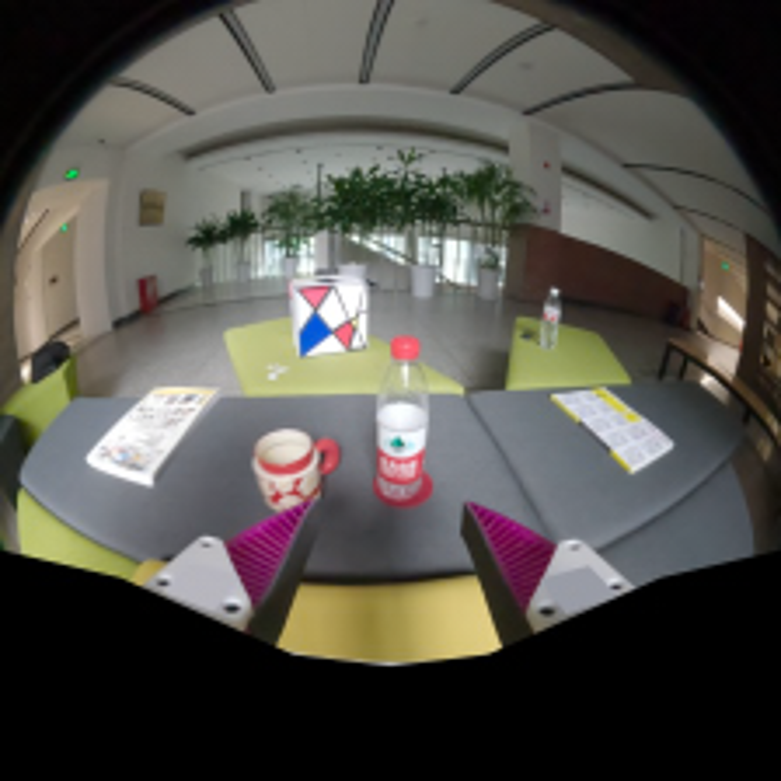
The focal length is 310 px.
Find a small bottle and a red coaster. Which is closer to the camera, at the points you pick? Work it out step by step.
Small bottle: pixel (402, 402), depth ≈ 34.8 cm
Red coaster: pixel (427, 486), depth ≈ 44.4 cm
Compare the depths: 34.8 < 44.4
Closer to the camera: small bottle
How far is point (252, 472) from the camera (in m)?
0.45
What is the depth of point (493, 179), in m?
3.09
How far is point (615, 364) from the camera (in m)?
0.95
